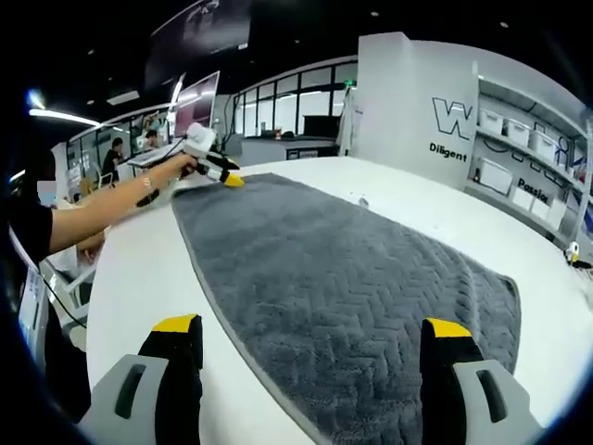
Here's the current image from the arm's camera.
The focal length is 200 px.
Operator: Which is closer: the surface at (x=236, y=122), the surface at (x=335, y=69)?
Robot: the surface at (x=335, y=69)
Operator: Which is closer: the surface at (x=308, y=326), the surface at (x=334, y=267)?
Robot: the surface at (x=308, y=326)
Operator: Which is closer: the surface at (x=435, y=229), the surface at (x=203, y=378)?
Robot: the surface at (x=203, y=378)
